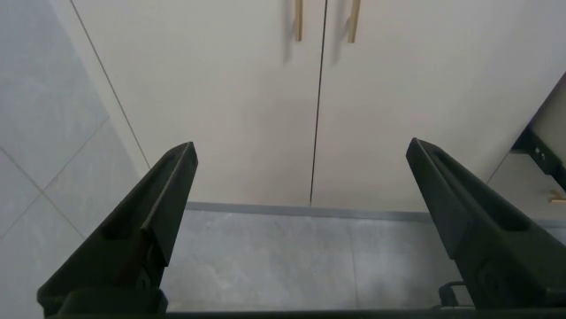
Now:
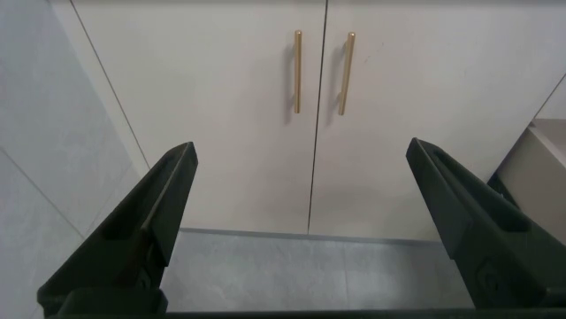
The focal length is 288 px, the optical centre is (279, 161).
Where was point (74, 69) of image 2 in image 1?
out of view
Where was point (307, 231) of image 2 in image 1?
[309, 204]
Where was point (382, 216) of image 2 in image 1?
[393, 184]
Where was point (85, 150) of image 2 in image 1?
[47, 89]
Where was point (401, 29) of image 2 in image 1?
out of view
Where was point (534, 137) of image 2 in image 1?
out of view
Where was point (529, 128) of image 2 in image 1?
out of view
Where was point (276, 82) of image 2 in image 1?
[273, 3]
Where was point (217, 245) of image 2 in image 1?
[210, 222]
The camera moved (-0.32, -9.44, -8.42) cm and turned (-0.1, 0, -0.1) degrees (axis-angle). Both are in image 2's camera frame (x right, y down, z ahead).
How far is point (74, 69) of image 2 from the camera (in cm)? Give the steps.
Same point in image 1: out of view, so can't triangulate
Depth by eye ≈ 50.2 cm
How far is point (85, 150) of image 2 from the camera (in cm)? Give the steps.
Same point in image 1: (47, 89)
Lens distortion: small
Without the rotation = (47, 89) rotated by (0.1, 0, 0.1) degrees = (47, 88)
Shift in y = 88 - 150 = -62 px
Pixels from centre = 88 - 161 = -73 px
Depth = (focal length × move down - pixels from centre × move ahead) / shift = (288 × (-9.44) - (-73) × (-8.42)) / (-62) = (-2718.72 - 614.66) / (-62) = -3333.38 / (-62) = 53.8 cm
